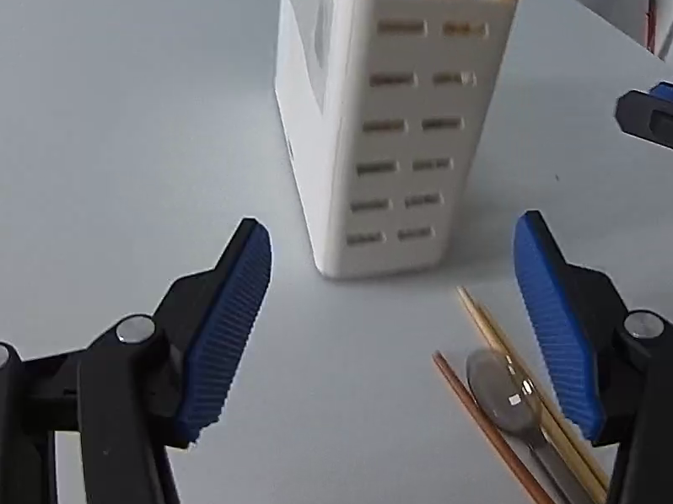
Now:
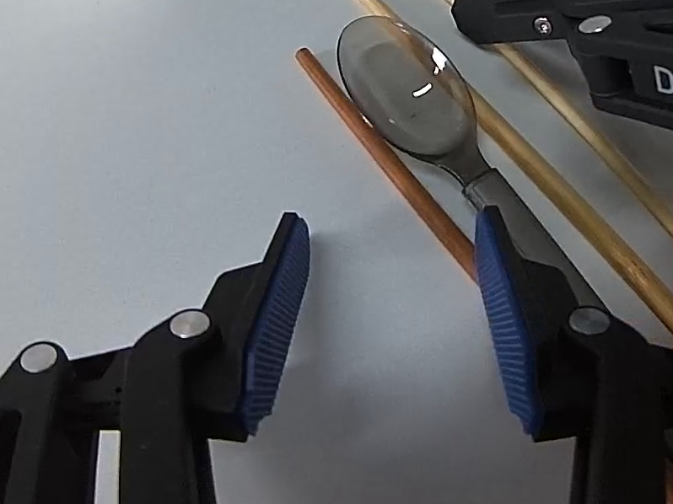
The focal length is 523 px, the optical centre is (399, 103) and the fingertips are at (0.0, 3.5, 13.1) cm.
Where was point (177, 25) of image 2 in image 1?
[342, 319]
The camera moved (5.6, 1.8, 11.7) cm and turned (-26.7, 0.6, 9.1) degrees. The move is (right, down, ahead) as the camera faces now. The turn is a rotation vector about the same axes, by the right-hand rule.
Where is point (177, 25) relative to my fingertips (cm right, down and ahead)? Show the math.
Same point in image 1: (342, 319)
Lens distortion: too large to triangulate
Depth: about 17.5 cm
Right of the camera: about -8.0 cm
Down from the camera: about -2.8 cm
Offset = (right, down, depth) - fingertips = (-8.0, -2.8, 17.5) - (0.0, 3.5, 13.1) = (-8.0, -6.3, 4.4) cm
If I closed now, would that point be between the fingertips? no
